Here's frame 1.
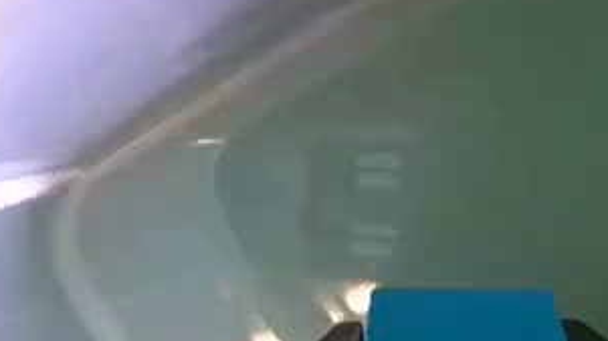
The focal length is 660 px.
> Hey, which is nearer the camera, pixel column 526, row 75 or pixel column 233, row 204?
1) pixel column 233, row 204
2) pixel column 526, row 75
2
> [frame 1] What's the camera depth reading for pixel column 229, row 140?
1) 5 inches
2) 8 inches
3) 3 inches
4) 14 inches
1
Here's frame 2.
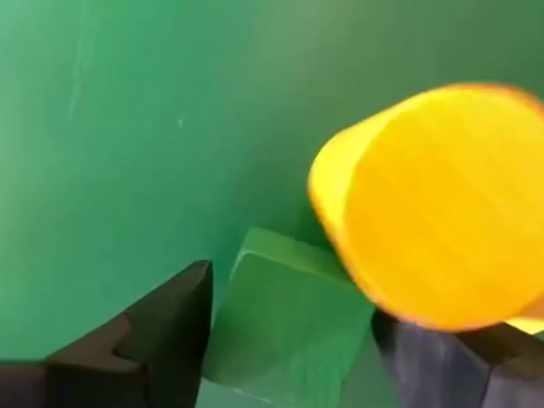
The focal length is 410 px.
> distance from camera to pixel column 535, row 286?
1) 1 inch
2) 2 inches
2
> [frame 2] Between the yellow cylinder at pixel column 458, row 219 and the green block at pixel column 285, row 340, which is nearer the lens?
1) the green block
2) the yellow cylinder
2
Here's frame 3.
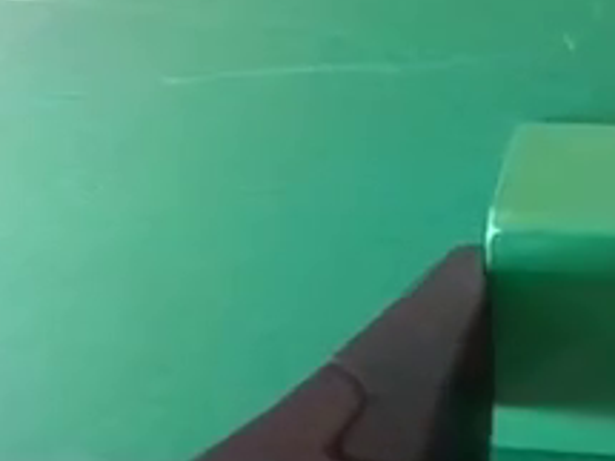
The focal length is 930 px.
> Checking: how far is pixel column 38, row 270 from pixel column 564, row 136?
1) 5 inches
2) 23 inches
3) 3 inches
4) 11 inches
3
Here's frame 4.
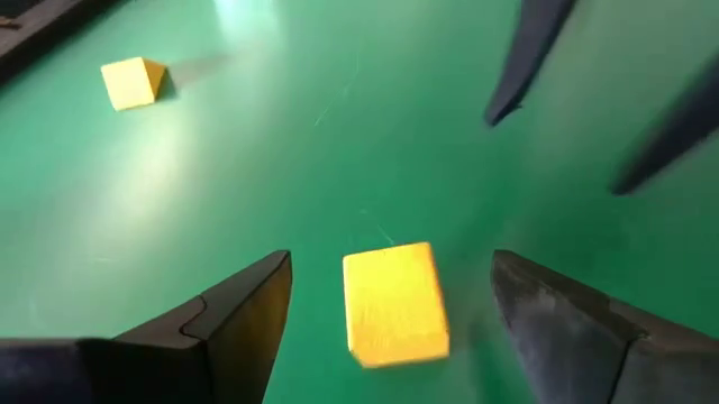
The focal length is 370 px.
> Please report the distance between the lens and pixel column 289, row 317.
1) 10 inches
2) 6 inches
2
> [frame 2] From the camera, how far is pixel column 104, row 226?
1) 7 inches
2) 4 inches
2
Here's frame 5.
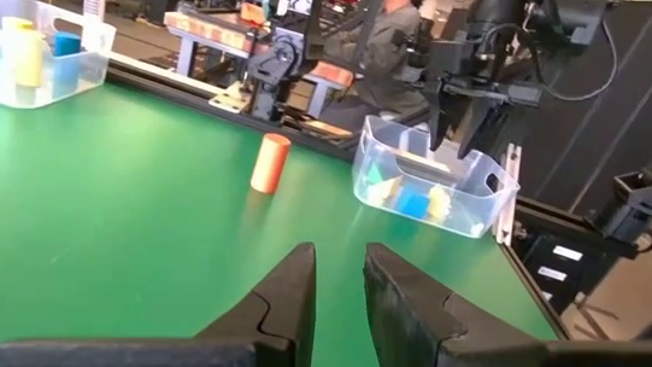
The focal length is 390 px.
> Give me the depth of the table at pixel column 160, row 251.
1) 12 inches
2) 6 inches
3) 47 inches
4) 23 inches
1
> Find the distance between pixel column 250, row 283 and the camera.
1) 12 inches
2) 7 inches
1
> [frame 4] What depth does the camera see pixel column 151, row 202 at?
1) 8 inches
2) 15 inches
1
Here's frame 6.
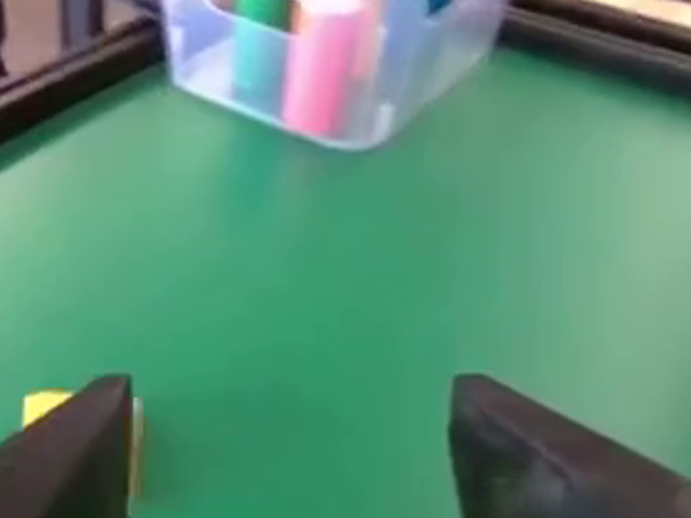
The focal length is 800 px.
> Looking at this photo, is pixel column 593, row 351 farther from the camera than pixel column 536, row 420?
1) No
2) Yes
2
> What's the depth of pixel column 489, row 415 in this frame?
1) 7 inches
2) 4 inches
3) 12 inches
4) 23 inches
2
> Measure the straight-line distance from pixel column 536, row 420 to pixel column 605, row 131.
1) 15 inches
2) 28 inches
1
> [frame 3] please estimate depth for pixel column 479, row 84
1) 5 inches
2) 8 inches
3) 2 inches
1
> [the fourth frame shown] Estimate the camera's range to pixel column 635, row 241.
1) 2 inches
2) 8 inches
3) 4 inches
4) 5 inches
4
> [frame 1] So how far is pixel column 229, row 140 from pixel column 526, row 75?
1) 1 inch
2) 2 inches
2
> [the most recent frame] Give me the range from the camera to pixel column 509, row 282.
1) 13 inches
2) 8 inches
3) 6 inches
1
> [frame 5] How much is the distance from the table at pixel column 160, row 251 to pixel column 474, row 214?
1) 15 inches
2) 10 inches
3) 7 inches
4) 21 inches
1
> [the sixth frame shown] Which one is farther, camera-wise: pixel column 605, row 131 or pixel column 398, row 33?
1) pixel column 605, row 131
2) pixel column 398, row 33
1
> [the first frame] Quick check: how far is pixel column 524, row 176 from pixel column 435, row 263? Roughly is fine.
1 inch
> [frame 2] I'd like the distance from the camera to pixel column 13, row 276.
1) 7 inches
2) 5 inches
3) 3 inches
2
